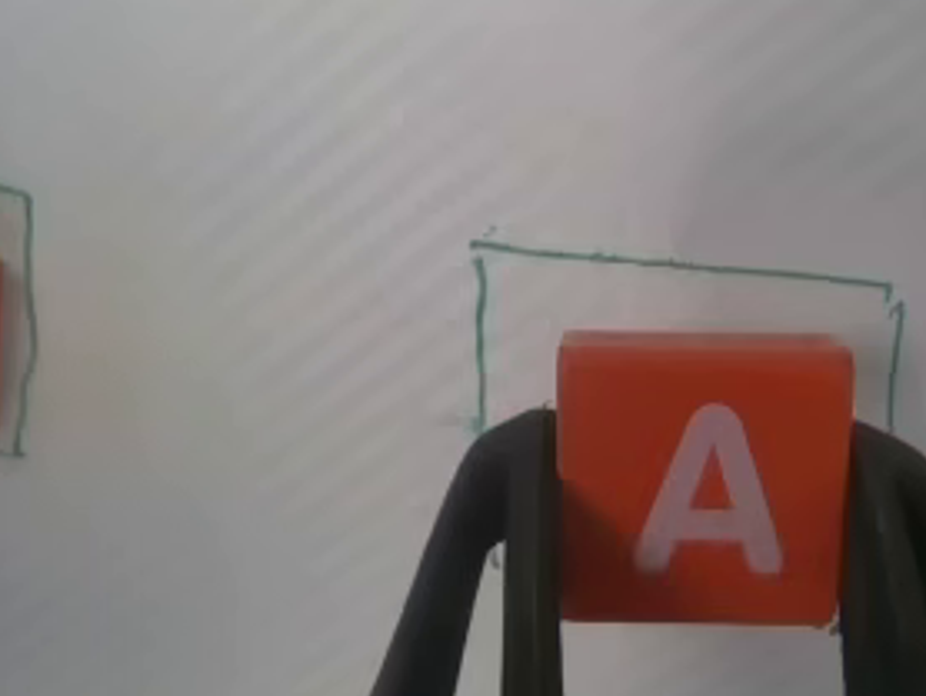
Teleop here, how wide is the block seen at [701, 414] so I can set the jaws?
Probably around 2.9 centimetres.
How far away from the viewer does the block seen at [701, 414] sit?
Maybe 11.0 centimetres.
